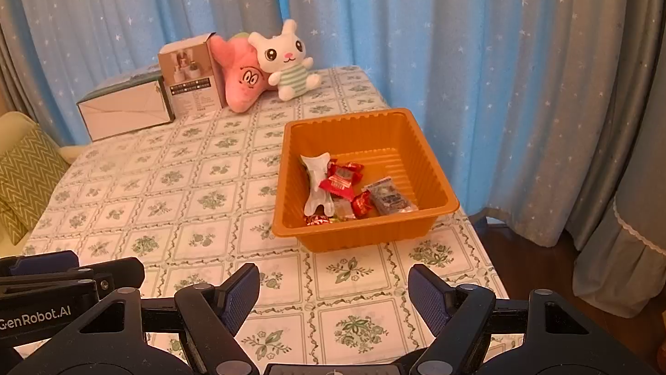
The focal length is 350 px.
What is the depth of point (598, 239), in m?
0.992
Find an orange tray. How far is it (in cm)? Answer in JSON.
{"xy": [386, 141], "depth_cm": 58.8}
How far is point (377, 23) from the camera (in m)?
0.929
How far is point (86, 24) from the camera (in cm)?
95.9
